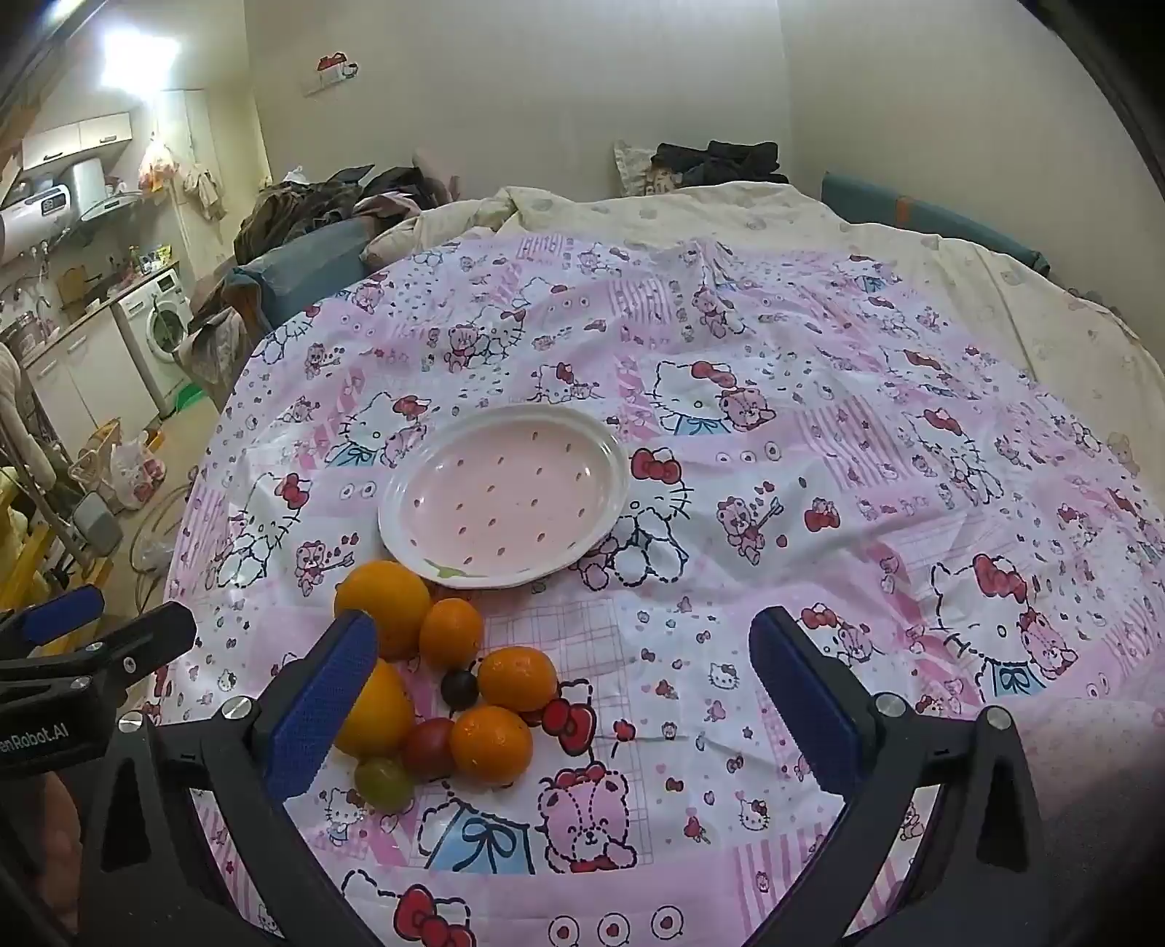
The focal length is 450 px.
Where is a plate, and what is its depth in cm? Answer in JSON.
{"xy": [511, 491], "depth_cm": 37.3}
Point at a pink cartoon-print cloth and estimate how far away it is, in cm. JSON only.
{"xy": [831, 455], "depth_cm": 33.0}
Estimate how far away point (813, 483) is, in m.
0.312
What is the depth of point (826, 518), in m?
0.291
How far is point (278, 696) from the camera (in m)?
0.069
